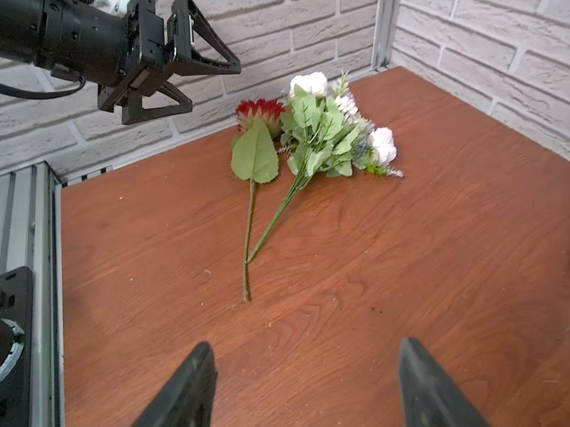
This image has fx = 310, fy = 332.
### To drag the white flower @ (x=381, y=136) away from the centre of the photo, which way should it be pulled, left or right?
right

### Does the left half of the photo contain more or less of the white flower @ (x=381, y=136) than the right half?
less

